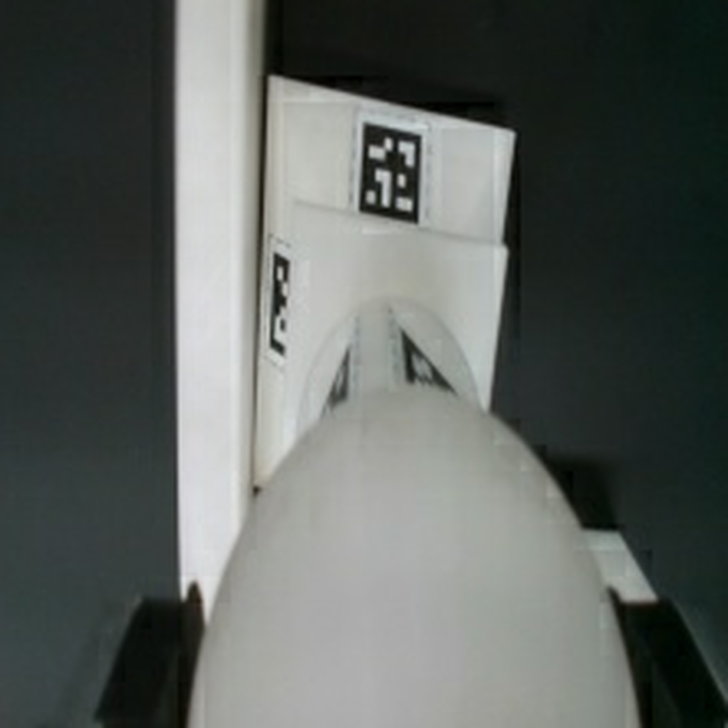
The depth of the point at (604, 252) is 20 cm.
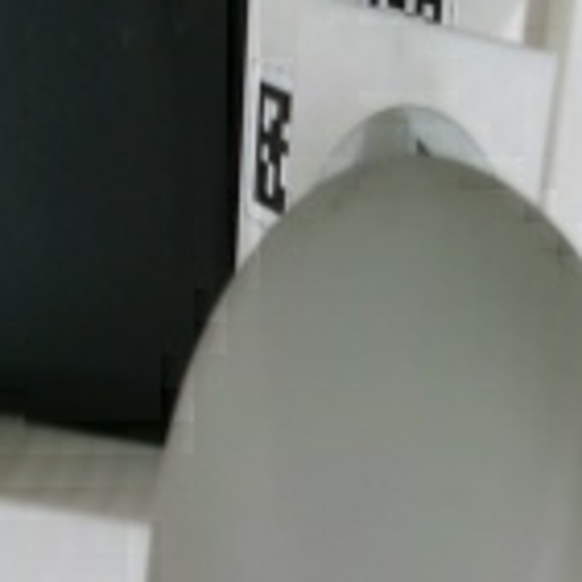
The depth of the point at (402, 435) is 6 cm.
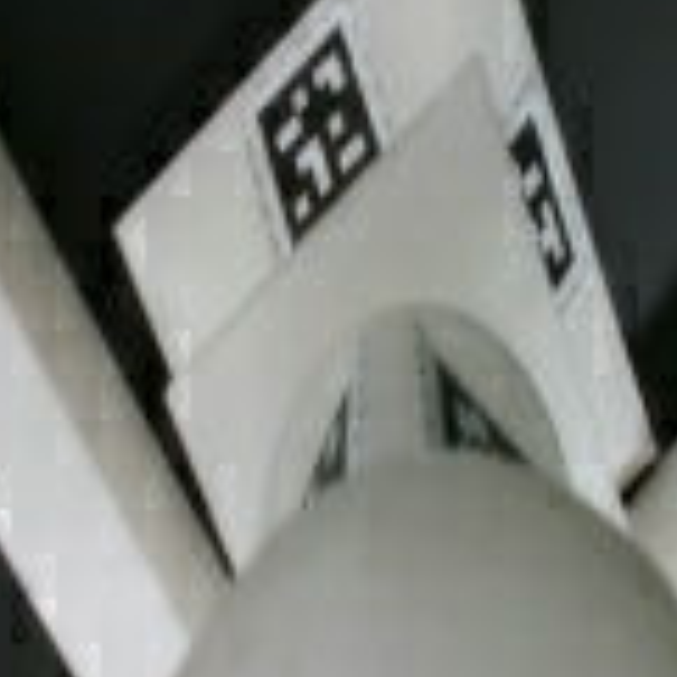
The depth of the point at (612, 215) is 19 cm.
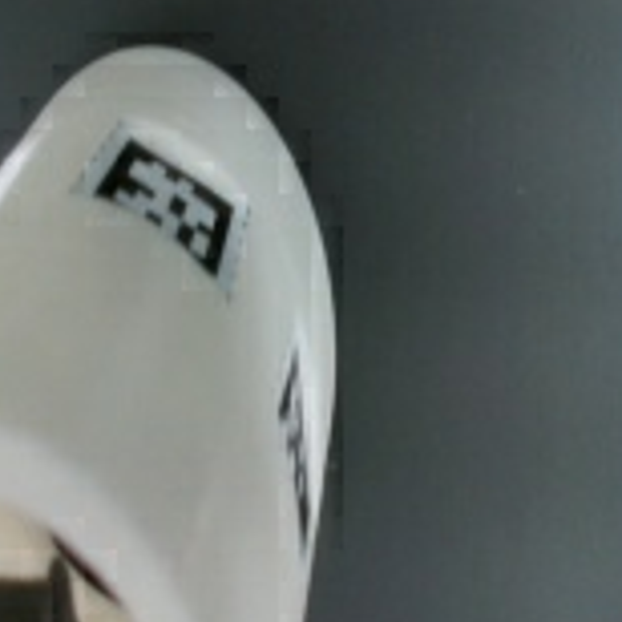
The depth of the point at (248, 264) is 11 cm.
